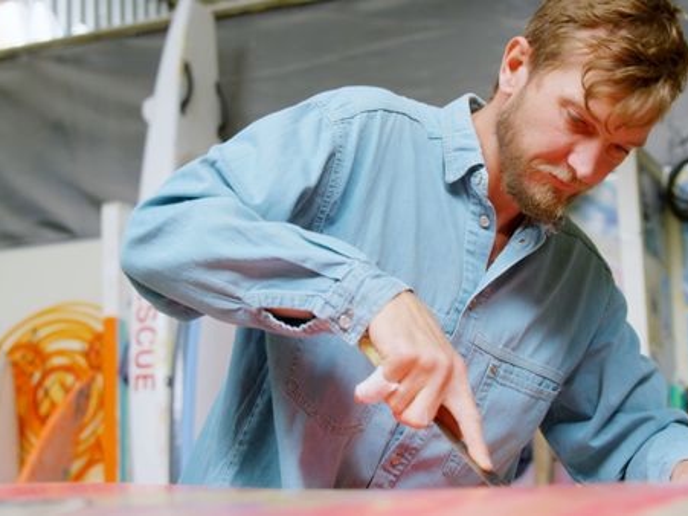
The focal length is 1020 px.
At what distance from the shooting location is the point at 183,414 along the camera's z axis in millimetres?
3092

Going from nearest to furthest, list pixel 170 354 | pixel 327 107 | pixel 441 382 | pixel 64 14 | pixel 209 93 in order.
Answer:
pixel 441 382 → pixel 327 107 → pixel 170 354 → pixel 209 93 → pixel 64 14

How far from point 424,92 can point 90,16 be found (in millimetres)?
1948

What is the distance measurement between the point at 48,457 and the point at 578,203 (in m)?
2.16

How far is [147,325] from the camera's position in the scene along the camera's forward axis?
10.4 feet

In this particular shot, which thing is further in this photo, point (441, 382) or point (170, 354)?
point (170, 354)

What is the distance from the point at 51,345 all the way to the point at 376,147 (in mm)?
3247

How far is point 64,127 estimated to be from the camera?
14.0ft

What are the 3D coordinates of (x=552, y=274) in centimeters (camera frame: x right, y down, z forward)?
(25, 2, 121)

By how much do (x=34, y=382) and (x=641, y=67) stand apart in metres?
3.41

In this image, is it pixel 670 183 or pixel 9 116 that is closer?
pixel 670 183

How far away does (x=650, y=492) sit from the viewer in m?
0.53

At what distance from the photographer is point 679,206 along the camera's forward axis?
317cm

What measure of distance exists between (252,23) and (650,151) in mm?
1623

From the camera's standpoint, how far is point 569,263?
1245mm

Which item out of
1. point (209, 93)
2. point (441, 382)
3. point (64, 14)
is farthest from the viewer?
point (64, 14)

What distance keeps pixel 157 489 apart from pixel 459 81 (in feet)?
9.59

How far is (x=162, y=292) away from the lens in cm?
96

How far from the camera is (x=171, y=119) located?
3.44m

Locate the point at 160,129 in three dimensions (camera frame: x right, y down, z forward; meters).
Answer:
(-0.61, -0.43, 3.42)

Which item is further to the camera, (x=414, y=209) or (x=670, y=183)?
(x=670, y=183)

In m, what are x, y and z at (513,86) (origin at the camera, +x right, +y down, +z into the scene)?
(0.20, -0.20, 1.19)

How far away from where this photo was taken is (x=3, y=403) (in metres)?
3.93
